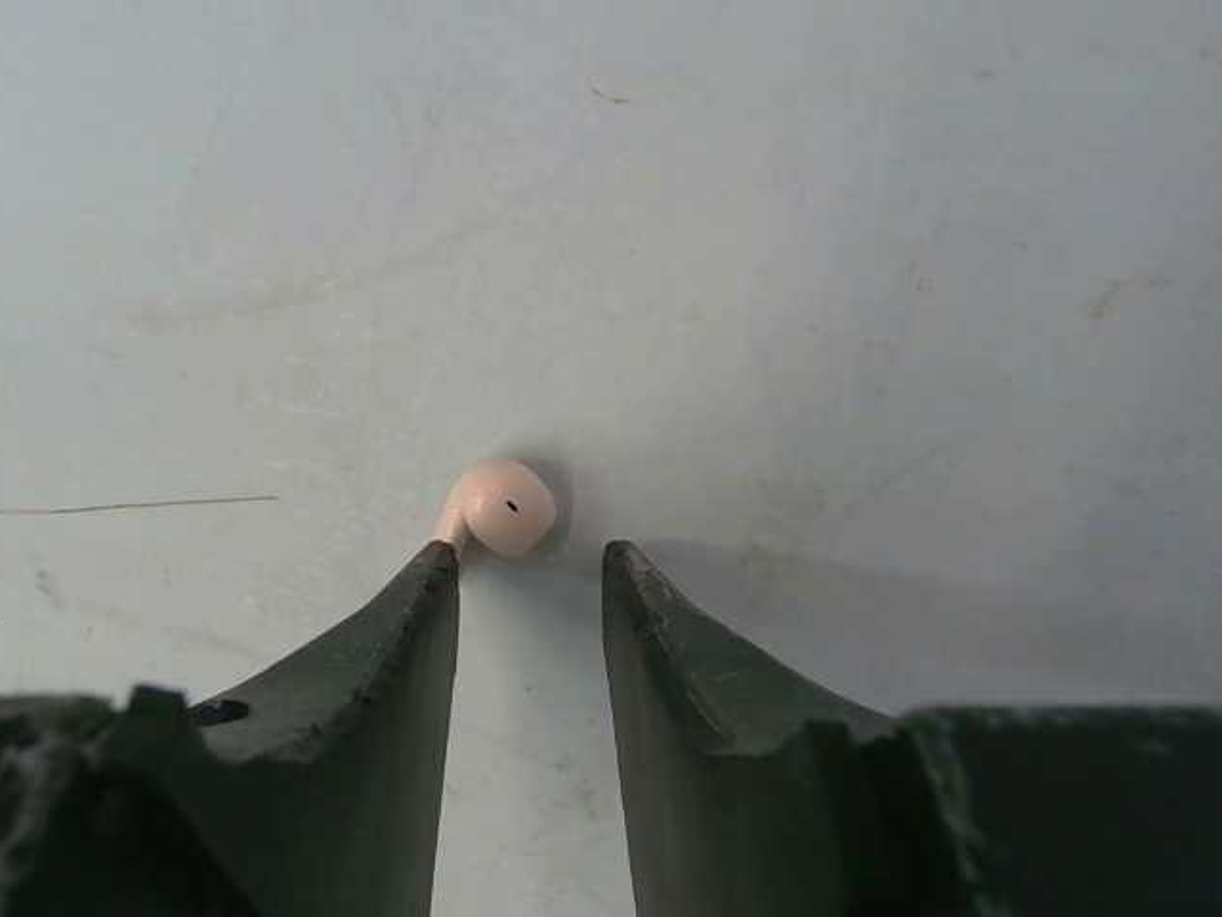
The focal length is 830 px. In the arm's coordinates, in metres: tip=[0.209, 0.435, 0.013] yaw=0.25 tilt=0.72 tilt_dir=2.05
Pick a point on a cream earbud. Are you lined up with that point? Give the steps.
Cream earbud: at (497, 511)
Going straight down, the gripper lands at: (527, 556)
Gap right in the picture ≈ -0.005 m
Gap up in the picture ≈ 0.009 m
Picture right, in the arm's axes = (cos(yaw), sin(yaw)) = (cos(0.25), sin(0.25)) = (0.969, 0.247)
Picture up, in the arm's axes = (-sin(yaw), cos(yaw)) = (-0.247, 0.969)
Move = gap right × picture right + gap up × picture up = -0.005 × (0.969, 0.247) + 0.009 × (-0.247, 0.969) = (-0.007, 0.007) m
Goal = tip + move = (0.209, 0.435) + (-0.007, 0.007) = (0.202, 0.442) m
Distance to move = √((-0.007)² + 0.007²) = 0.010 m
Lined up (within 0.02 m)? 0.010 < 0.02, so yes
